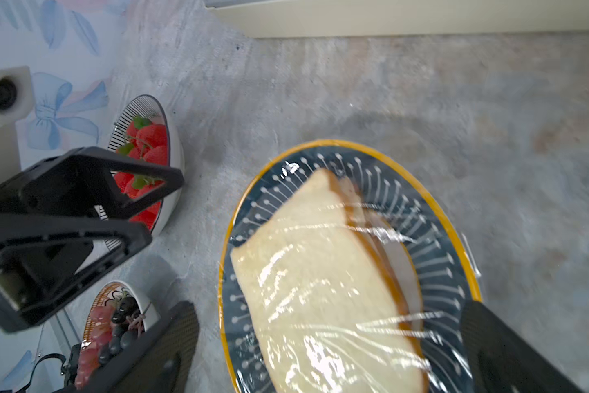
fingertip plane to the plastic wrap at (324, 309) ... 0.05 m
